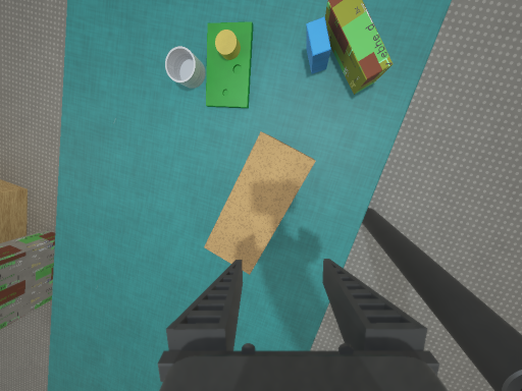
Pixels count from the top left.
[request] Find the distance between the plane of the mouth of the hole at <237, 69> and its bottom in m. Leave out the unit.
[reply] 0.004
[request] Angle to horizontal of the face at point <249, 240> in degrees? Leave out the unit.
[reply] 0
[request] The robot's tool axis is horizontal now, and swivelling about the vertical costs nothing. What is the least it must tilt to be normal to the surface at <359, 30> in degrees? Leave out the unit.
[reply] 90
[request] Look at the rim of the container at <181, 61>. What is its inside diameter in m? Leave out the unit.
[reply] 0.041
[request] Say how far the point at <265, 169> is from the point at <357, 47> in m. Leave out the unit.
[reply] 0.160
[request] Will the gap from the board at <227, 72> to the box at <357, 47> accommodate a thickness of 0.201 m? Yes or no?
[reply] no
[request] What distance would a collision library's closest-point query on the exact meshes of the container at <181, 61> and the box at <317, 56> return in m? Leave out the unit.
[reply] 0.147
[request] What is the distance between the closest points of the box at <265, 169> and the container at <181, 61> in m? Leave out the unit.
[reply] 0.133
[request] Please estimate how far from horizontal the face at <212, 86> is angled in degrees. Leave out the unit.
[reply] 0
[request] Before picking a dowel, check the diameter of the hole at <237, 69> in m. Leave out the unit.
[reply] 0.013
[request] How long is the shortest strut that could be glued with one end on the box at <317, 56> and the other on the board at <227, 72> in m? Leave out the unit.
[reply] 0.075
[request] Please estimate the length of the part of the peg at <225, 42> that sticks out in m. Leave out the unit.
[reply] 0.018
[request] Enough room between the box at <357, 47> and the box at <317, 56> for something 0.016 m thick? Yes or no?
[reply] no
